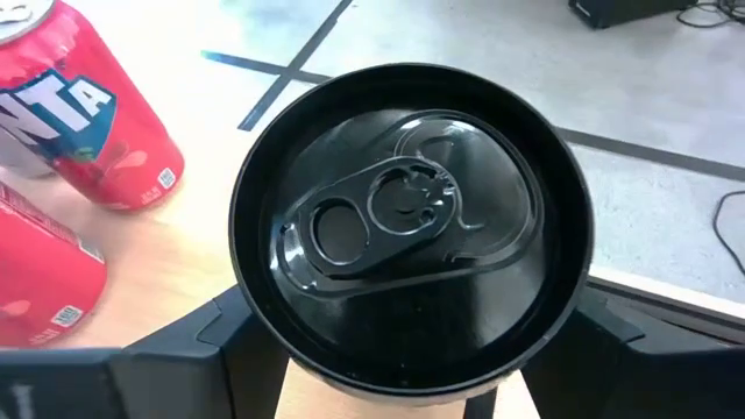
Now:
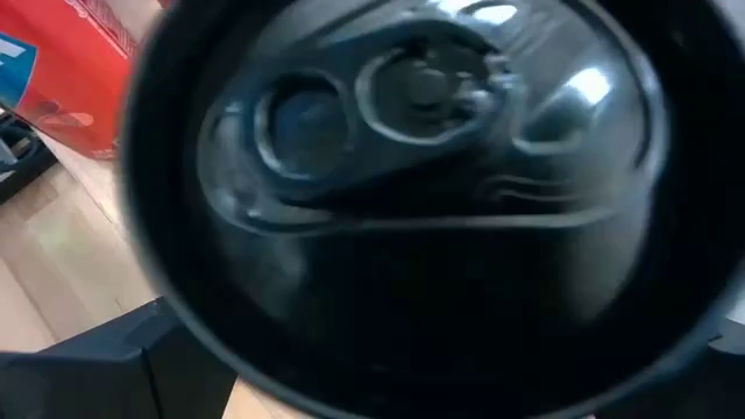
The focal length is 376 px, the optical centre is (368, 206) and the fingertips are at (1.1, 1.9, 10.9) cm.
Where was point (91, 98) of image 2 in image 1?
[27, 284]
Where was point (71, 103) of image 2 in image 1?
[5, 295]
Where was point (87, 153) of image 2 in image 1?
[21, 342]
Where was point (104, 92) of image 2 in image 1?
[37, 274]
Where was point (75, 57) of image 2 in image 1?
[4, 251]
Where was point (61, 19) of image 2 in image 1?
out of view
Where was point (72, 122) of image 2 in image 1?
[4, 315]
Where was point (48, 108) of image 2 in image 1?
out of view
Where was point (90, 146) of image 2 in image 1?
[24, 333]
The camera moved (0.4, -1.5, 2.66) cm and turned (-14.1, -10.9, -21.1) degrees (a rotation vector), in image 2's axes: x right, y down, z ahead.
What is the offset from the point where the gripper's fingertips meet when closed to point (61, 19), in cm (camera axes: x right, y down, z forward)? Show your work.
In image 1: out of view, so can't triangulate
Depth by eye ≈ 14.0 cm
Right of the camera ≈ -11.6 cm
Down from the camera ≈ -7.1 cm
Offset = (right, down, depth) − fingertips = (-11.6, -7.1, 14.0) − (1.1, 1.9, 10.9) = (-12.7, -9.0, 3.1) cm
Is that point where the fingertips would close? no
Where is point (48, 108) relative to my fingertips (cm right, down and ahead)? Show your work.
In image 1: out of view, so can't triangulate
Depth by eye ≈ 15.8 cm
Right of the camera ≈ -13.6 cm
Down from the camera ≈ -4.2 cm
Offset = (right, down, depth) − fingertips = (-13.6, -4.2, 15.8) − (1.1, 1.9, 10.9) = (-14.7, -6.1, 4.9) cm
Is that point where the fingertips would close? no
